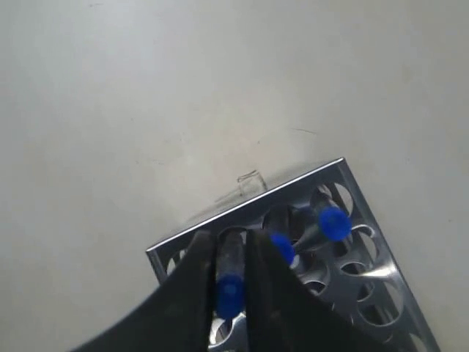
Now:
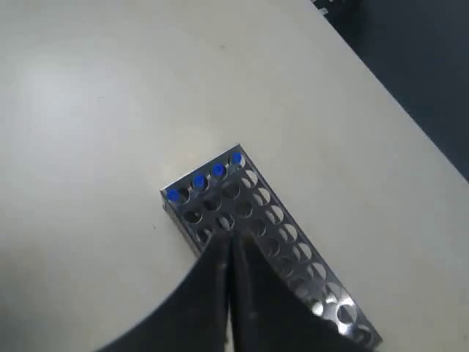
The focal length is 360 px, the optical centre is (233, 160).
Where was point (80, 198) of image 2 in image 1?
[40, 196]
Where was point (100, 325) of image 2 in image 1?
out of view
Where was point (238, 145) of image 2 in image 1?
[342, 162]
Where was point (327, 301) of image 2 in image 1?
out of view
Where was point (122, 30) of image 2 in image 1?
out of view
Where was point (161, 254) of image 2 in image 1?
hidden
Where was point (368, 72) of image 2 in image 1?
out of view
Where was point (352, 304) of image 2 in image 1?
out of view
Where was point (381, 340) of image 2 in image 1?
out of view
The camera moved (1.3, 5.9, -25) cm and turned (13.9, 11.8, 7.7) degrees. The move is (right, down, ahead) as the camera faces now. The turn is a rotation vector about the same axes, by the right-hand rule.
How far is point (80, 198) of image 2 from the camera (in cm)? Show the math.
In image 1: (40, 196)
Lens distortion: small
With the camera's turn undone = (40, 196) rotated by (-13.9, -11.8, -7.7) degrees = (-74, 340)
Shift in x = -74 − 80 = -154 px
Pixels from centre = -74 − 233 = -307 px
Depth = (focal length × move right − pixels from centre × move ahead) / shift = (360 × 1.3 − (-307) × (-25)) / (-154) = (468 − 7675) / (-154) = -7207 / (-154) = 46.8 cm
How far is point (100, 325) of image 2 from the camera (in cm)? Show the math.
In image 1: out of view, so can't triangulate
Depth by eye ≈ 42.4 cm
